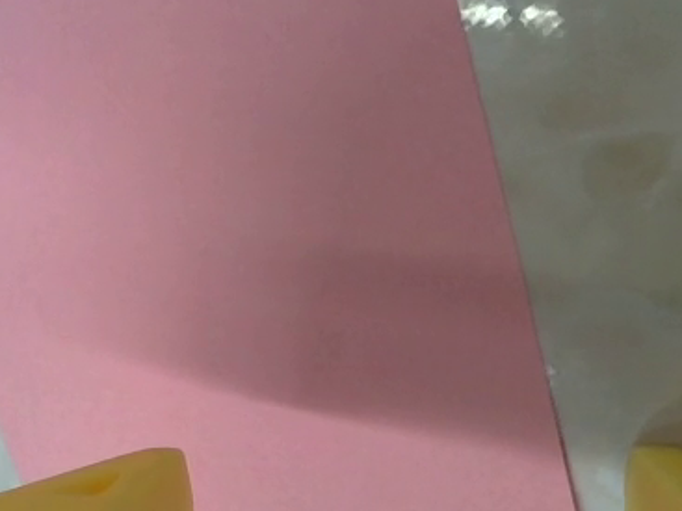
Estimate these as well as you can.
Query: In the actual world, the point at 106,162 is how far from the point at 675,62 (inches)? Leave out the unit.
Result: 3
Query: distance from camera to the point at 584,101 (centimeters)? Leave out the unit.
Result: 8
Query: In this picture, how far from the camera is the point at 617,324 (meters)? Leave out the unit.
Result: 0.08
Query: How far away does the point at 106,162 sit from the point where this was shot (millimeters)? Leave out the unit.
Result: 105
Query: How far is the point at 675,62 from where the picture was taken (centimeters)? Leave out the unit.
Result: 7
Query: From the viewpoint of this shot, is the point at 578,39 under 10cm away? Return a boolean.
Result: True
